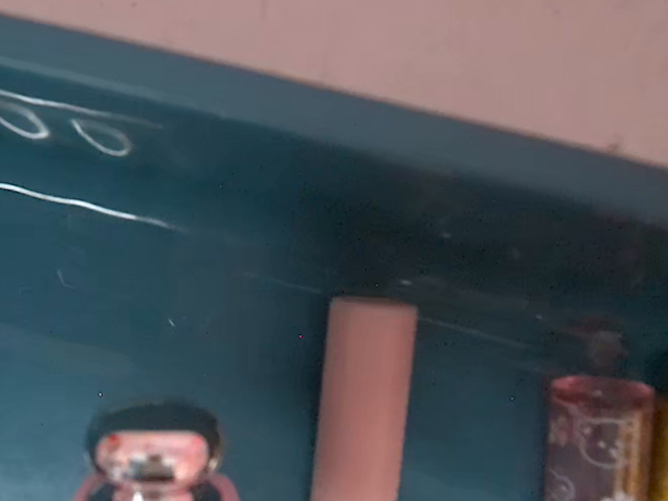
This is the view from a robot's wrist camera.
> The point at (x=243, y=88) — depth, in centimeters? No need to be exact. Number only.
8
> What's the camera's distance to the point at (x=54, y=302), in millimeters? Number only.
140
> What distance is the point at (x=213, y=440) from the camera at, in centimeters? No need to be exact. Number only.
7
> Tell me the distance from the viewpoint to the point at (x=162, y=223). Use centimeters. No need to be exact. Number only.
14
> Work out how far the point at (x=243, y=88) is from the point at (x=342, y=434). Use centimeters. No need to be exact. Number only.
9
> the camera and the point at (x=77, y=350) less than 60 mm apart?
no
